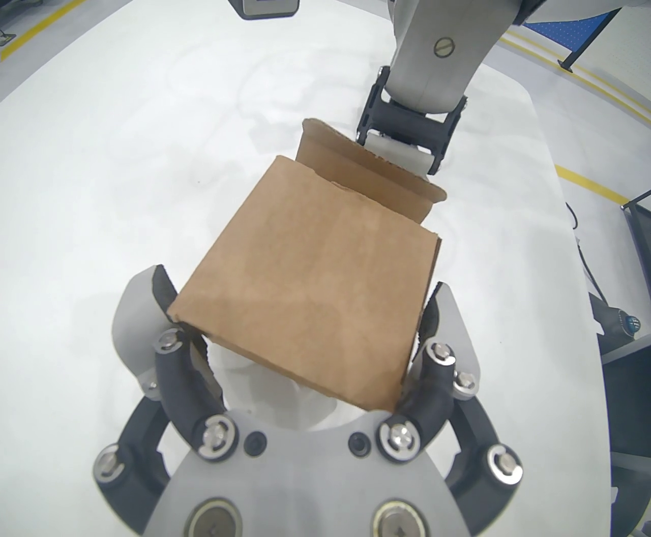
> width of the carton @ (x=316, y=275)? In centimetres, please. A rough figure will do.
~9 centimetres
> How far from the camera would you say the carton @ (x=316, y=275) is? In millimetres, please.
~102 millimetres
